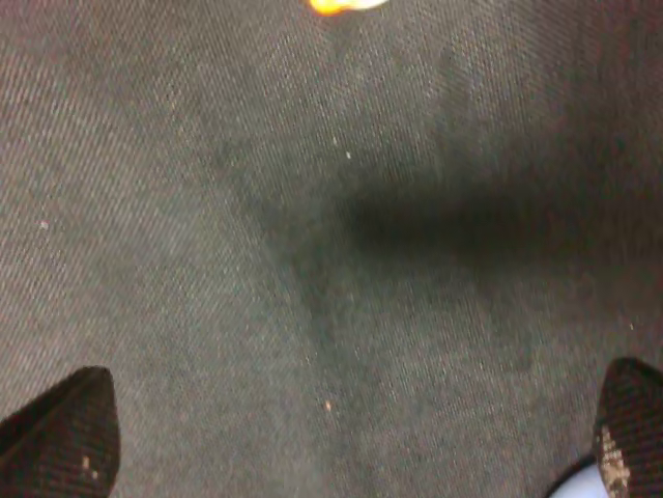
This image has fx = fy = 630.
Estimate how far from the lens the spot at [393, 128] is. Measure in inches. 9.1
How far into the scene is the spot at [388, 470], counting from the camera? Measure in inches. 11.3
Range to the spot at [451, 206]? Measure in inches. 9.5
Using depth, how far is the spot at [388, 470] from the spot at [225, 473]? Measure in inches. 2.9
